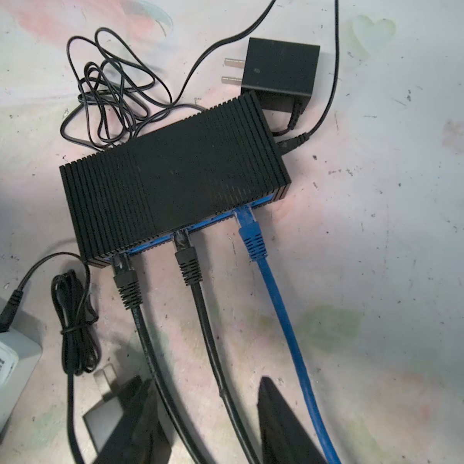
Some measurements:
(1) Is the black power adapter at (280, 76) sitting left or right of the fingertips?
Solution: Right.
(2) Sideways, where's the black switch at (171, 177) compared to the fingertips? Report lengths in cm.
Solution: 1.8 cm left.
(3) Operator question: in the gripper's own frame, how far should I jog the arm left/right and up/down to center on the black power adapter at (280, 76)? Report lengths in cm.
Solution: 5.5 cm right, 10.2 cm up.
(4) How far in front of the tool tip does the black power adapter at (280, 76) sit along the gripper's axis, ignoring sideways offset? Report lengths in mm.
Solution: 145 mm.
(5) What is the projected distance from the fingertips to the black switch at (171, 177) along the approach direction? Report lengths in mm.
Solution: 108 mm.
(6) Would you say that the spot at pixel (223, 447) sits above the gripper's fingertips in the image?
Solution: No.
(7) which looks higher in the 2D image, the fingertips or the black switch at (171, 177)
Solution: The black switch at (171, 177).
